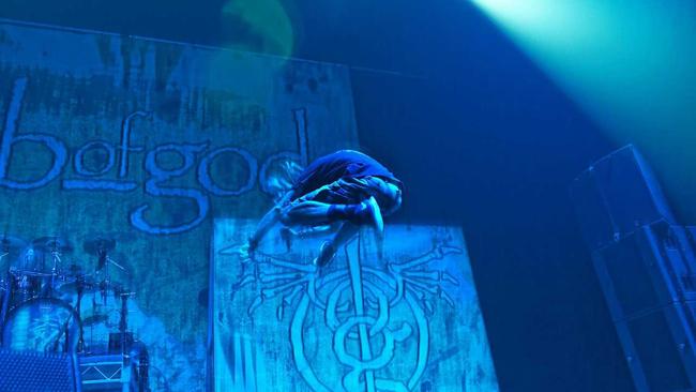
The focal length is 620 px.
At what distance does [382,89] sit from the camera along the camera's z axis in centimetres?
881

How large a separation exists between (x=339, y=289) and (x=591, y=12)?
433 centimetres

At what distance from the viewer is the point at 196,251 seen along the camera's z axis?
23.0ft

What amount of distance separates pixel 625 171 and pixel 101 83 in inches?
258

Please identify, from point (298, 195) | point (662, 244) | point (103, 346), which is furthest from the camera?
point (662, 244)

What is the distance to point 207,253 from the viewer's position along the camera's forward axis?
702 centimetres

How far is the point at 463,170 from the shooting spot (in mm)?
8508

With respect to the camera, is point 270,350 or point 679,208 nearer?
point 270,350

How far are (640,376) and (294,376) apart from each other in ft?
13.3

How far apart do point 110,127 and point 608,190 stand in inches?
245

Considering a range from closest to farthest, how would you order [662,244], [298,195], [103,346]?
[298,195]
[103,346]
[662,244]

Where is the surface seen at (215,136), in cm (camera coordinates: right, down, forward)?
(-168, -75, 784)

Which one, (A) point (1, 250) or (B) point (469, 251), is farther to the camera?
(B) point (469, 251)

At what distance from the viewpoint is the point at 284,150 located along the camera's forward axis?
8.01 metres

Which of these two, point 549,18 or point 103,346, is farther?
point 549,18

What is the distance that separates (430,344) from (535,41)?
4.01m

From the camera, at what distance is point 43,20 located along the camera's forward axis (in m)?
7.80

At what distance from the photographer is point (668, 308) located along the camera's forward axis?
693 centimetres

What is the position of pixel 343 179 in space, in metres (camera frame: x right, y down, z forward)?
(-0.03, -0.11, 4.23)

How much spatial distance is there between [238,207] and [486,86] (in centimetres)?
388

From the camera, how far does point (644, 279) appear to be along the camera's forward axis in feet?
23.9

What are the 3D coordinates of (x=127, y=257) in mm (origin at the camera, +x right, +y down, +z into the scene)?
(-2389, 668, 6719)

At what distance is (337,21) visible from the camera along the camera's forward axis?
805cm
